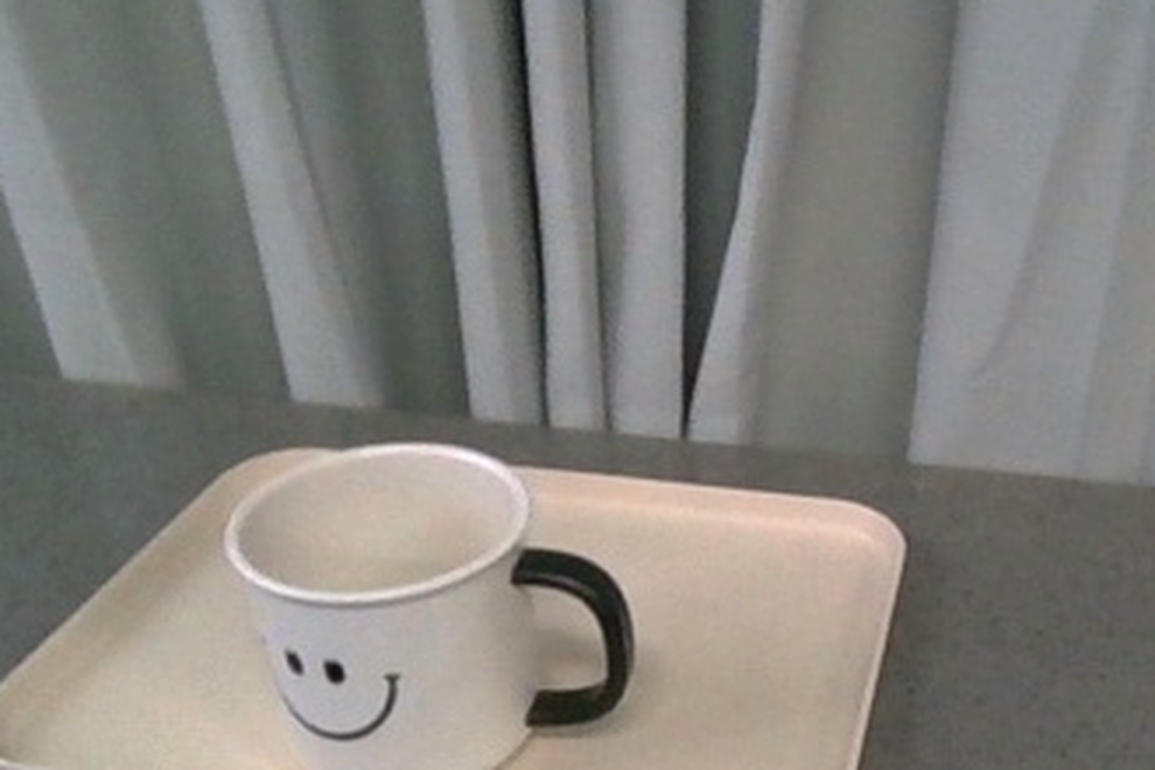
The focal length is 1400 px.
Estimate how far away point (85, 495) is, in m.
0.643
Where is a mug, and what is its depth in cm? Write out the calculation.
Pixel: (425, 698)
Edges: (378, 444), (493, 768)
Apparent size = √((493 − 378)² + (768 − 444)²) = 344 px
Physical size ≈ 11.8 cm
Distance from the camera = focal length × physical size ÷ apparent size = 1400 × 11.8 ÷ 344 = 48.0 cm
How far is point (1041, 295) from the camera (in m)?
0.594
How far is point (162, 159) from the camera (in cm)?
69.6
